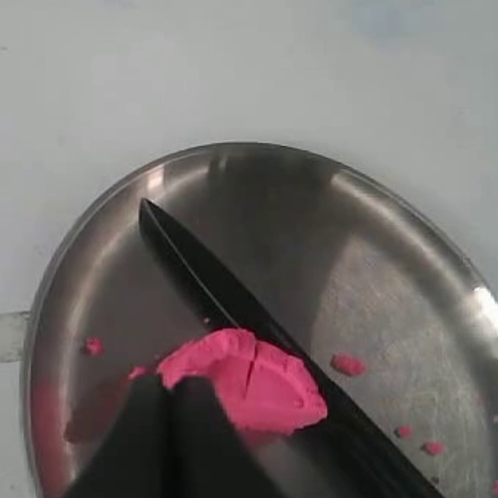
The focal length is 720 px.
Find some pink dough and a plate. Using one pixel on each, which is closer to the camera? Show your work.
Pink dough: pixel (267, 392), depth ≈ 28.9 cm
Plate: pixel (351, 268), depth ≈ 37.1 cm
Comparison: 28.9 < 37.1
Answer: pink dough
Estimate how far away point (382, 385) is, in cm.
34.6
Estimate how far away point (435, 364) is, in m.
0.362
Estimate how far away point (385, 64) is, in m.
0.464
